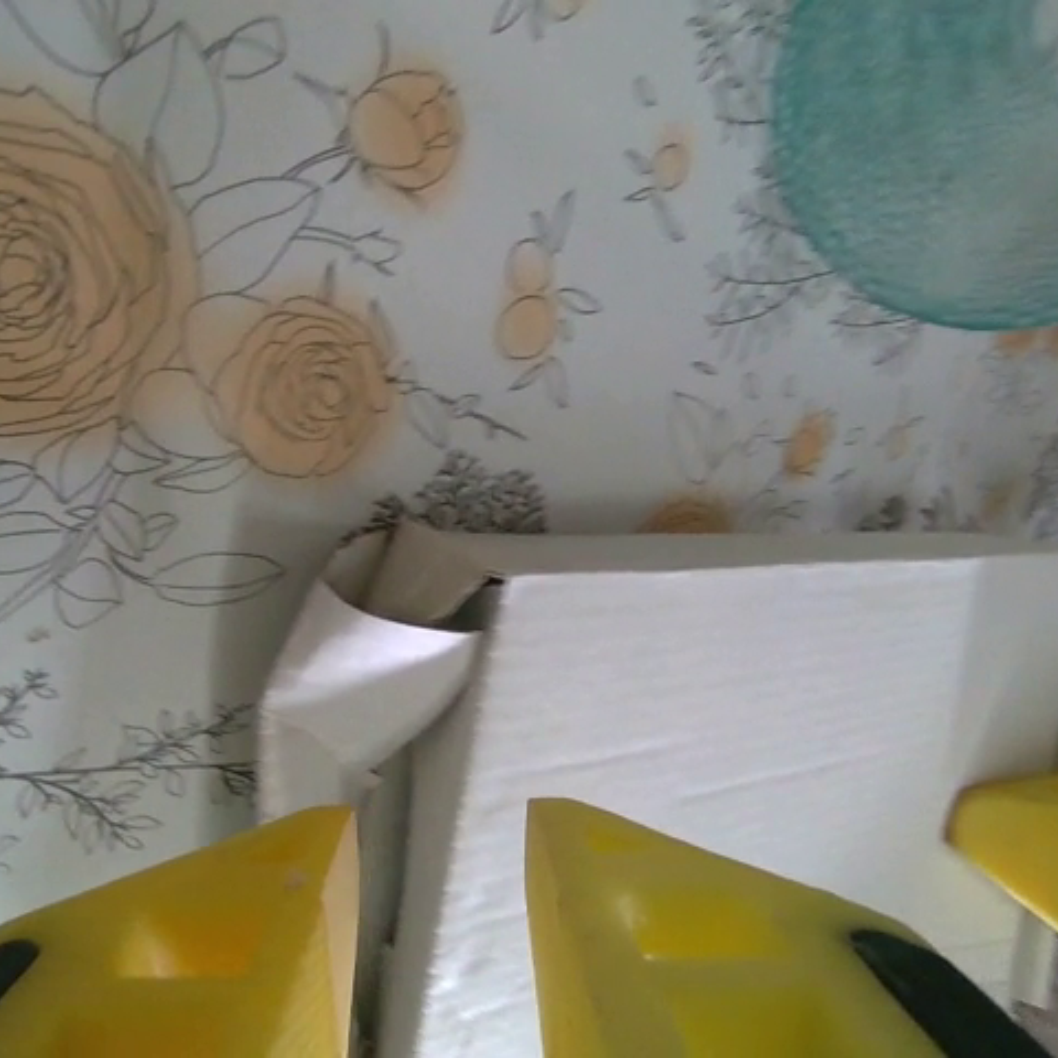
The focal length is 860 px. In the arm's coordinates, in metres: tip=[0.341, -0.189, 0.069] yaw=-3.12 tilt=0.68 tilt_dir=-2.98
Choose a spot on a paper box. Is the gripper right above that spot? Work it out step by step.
Paper box: at (750, 706)
Spot straight below the gripper: (252, 681)
Offset right in the image ≈ 0.088 m
Offset up in the image ≈ -0.027 m
Image right, in the arm's axes = (cos(yaw), sin(yaw)) = (cos(-3.12), sin(-3.12)) = (-1.000, -0.022)
Image up, in the arm's axes = (-sin(yaw), cos(yaw)) = (0.022, -1.000)
Move = offset right × image right + offset up × image up = 0.088 × (-1.000, -0.022) + (-0.027) × (0.022, -1.000) = (-0.089, 0.025) m
Goal = tip + move = (0.341, -0.189) + (-0.089, 0.025) = (0.252, -0.164) m
Distance to move = √((-0.089)² + 0.025²) = 0.092 m
Lined up (within 0.02 m)? 0.092 ≥ 0.02, so no
